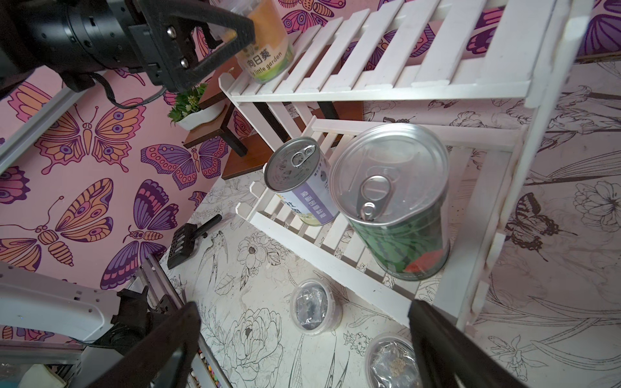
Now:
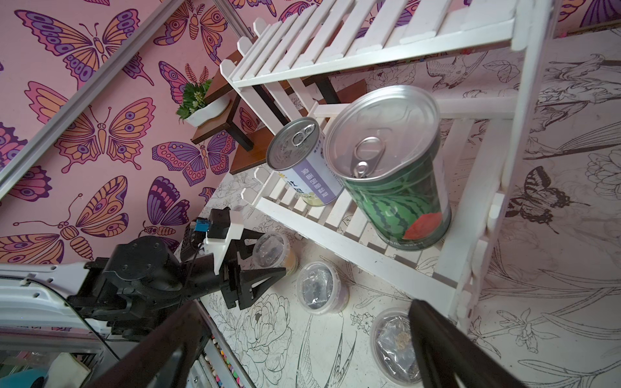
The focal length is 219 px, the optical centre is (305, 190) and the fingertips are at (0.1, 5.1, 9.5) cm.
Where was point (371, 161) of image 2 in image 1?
[379, 203]
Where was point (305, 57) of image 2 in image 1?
[310, 83]
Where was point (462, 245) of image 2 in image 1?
[461, 279]
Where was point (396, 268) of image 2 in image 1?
[394, 298]
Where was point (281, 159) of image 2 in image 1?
[279, 179]
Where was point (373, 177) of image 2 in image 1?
[381, 222]
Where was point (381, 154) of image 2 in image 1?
[389, 196]
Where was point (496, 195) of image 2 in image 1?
[497, 235]
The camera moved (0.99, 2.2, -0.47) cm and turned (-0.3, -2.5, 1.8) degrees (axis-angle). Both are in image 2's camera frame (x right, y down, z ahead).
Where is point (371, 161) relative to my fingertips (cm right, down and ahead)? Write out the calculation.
Match in image 1: (379, 203)
Lens distortion: small, but non-square pixels can throw off triangulation
Estimated depth ≈ 13.6 cm
Right of the camera = (x − centre x) × depth ÷ focal length = (371 − 305) × 13.6 ÷ 219 = 4.1 cm
Down from the camera = (y − centre y) × depth ÷ focal length = (161 − 190) × 13.6 ÷ 219 = -1.8 cm
From the fingertips = (right, down, depth) − fingertips = (4.1, -1.8, 13.6) − (0.1, 5.1, 9.5) = (4.0, -6.9, 4.1) cm
Would the fingertips close on that exact spot? no
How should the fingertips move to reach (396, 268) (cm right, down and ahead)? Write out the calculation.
Match in image 1: (394, 298)
Lens distortion: small
With the camera's turn undone = (394, 298) rotated by (0.3, 2.5, -1.8) degrees = (409, 296)
Disparity in y = 296 − 268 = 28 px
Pixels from centre = 296 − 190 = 106 px
Depth = (focal length × move down − pixels from centre × move ahead) ÷ disparity = (219 × 2.2 − 106 × (-0.47)) ÷ 28 = (481.8 − (-49.82)) ÷ 28 = 531.62 ÷ 28 = 19.0 cm
Right of the camera ≈ 7.9 cm
Down from the camera ≈ 6.3 cm
From the fingertips = (right, down, depth) − fingertips = (7.9, 6.3, 19.0) − (0.1, 5.1, 9.5) = (7.8, 1.2, 9.5) cm
Would the fingertips close on that exact spot? no
